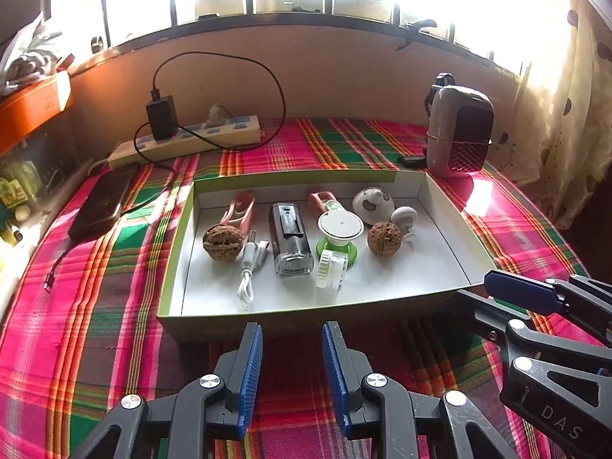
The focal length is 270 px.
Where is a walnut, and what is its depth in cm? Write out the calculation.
Pixel: (222, 241)
Opposite edges: (203, 243), (242, 243)
Span in pixels = 242 - 203 = 39 px
Actual span ≈ 3.0 cm
Depth = focal length · actual span / span in pixels = 270 · 3.0 / 39 = 20.8 cm
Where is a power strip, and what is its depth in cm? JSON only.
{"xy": [242, 130], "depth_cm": 35.2}
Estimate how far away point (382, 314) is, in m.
0.155
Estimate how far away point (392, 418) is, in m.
0.060
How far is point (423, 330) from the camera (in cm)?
16.7
